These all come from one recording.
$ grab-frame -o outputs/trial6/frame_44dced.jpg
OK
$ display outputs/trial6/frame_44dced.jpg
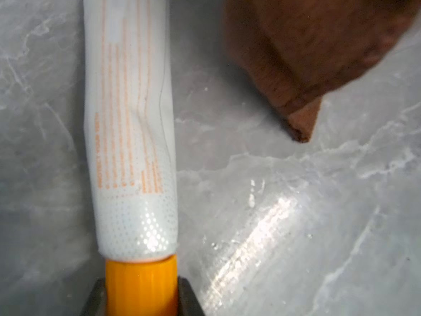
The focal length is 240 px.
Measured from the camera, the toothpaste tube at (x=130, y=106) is 10 cm away.
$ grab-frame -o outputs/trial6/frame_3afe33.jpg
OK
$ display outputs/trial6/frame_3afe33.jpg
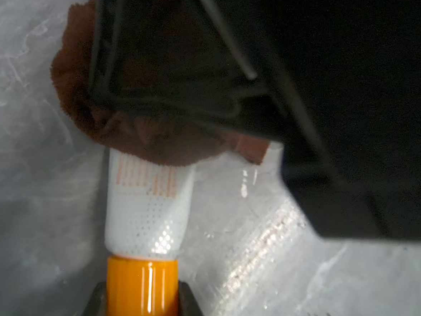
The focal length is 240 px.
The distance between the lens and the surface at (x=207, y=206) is 12 cm.
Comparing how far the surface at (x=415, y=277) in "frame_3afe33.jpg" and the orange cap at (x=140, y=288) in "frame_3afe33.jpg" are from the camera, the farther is the surface at (x=415, y=277) in "frame_3afe33.jpg".
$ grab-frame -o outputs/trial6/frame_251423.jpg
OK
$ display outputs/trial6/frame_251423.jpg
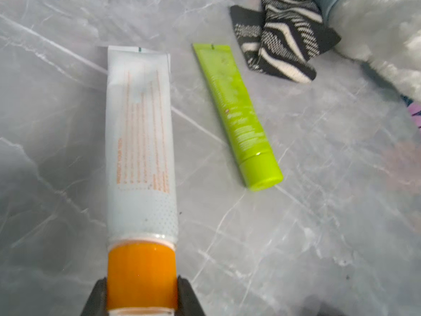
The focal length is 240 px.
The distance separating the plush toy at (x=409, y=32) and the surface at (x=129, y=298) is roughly 34 cm.
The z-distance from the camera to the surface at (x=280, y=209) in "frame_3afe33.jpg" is 12 cm.
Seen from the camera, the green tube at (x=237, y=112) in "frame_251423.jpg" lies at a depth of 23 cm.
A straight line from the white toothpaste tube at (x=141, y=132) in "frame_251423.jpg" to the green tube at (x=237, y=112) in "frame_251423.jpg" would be 13 cm long.
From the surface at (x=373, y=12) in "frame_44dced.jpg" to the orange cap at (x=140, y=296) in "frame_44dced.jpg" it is 11 cm.
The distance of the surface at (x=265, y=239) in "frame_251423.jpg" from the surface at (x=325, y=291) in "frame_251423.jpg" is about 7 cm.
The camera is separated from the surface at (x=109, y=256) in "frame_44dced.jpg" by 8 cm.
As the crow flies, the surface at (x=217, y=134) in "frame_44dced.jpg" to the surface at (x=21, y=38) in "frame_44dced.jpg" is 11 cm.
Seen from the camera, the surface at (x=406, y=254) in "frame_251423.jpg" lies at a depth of 32 cm.
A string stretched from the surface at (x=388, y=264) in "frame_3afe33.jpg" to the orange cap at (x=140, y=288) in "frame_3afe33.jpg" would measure 11 cm.
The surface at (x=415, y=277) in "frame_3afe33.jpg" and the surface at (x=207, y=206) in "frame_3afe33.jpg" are 10 cm apart.
